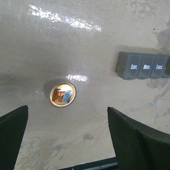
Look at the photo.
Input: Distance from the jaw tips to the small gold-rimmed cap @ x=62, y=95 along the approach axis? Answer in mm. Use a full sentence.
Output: Projected onto the approach axis, the distance from the fingertips to the small gold-rimmed cap @ x=62, y=95 comes to 31 mm.
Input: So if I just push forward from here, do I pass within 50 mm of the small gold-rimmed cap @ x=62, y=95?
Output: yes
